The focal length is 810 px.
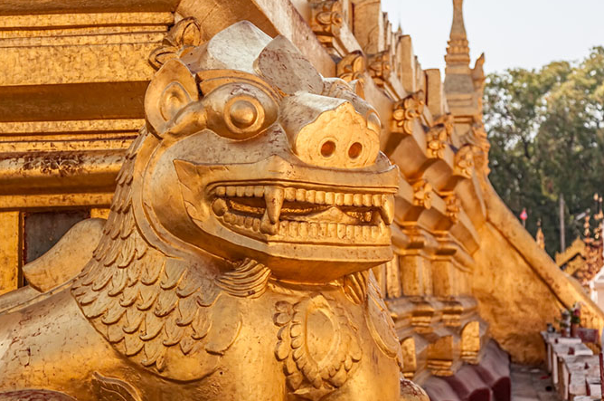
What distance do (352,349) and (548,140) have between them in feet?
111

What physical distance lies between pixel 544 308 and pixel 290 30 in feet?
23.3

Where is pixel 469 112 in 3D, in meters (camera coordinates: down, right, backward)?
(-1.02, 1.95, -9.45)

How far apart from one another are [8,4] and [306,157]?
1.13 m

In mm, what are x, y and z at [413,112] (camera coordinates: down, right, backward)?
(-432, 550, -3991)

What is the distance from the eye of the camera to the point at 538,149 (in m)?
34.0

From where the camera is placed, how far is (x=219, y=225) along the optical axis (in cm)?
157

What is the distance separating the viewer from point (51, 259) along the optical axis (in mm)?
1818

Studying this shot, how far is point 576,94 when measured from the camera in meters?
35.0

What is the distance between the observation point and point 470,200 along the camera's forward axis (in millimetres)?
7875

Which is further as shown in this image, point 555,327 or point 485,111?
point 485,111

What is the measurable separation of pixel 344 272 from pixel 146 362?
419mm

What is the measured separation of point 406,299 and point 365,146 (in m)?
3.54

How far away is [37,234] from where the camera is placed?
2422 millimetres

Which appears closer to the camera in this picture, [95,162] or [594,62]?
[95,162]

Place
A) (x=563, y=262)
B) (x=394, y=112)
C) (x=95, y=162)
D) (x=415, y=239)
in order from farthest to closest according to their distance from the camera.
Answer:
(x=563, y=262), (x=415, y=239), (x=394, y=112), (x=95, y=162)

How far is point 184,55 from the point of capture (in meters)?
1.86

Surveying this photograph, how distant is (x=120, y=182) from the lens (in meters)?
1.73

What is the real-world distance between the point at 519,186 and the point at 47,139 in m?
33.3

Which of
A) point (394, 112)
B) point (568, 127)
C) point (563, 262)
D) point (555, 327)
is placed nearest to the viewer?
point (394, 112)

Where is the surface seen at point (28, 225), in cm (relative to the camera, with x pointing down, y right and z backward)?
(8, -82, -242)

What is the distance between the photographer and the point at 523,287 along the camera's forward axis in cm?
882

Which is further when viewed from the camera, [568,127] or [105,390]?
[568,127]
